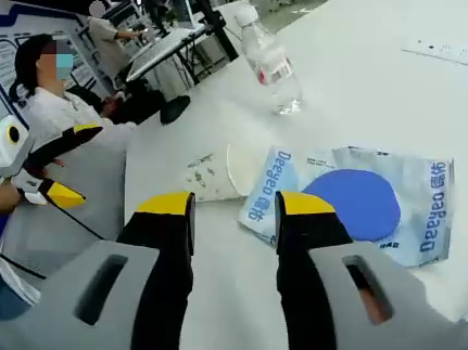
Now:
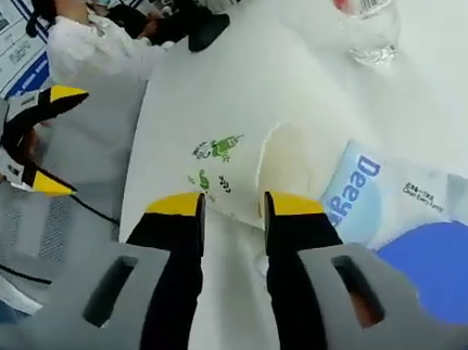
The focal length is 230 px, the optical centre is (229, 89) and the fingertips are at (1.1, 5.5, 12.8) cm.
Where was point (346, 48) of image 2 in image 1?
[272, 107]
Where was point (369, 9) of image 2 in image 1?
[277, 80]
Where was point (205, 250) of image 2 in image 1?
[195, 249]
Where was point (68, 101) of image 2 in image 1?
[86, 134]
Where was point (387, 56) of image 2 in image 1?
[295, 106]
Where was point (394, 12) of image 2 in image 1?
[295, 79]
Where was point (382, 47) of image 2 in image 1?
[291, 100]
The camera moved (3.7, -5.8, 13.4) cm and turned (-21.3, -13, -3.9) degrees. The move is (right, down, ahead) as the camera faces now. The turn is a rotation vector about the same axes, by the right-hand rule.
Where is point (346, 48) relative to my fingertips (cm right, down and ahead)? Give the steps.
Match in image 1: (272, 107)
Lens distortion: too large to triangulate
Estimated depth ≈ 22.3 cm
Right of the camera ≈ 12.7 cm
Down from the camera ≈ -4.5 cm
Offset = (right, down, depth) - fingertips = (12.7, -4.5, 22.3) - (1.1, 5.5, 12.8) = (11.6, -10.0, 9.5) cm
Between the fingers? no
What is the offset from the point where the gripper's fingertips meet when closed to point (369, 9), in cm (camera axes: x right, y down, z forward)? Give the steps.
Match in image 1: (277, 80)
Lens distortion: too large to triangulate
Estimated depth ≈ 14.1 cm
Right of the camera ≈ 10.5 cm
Down from the camera ≈ -6.0 cm
Offset = (right, down, depth) - fingertips = (10.5, -6.0, 14.1) - (1.1, 5.5, 12.8) = (9.4, -11.5, 1.3) cm
Between the fingers? no
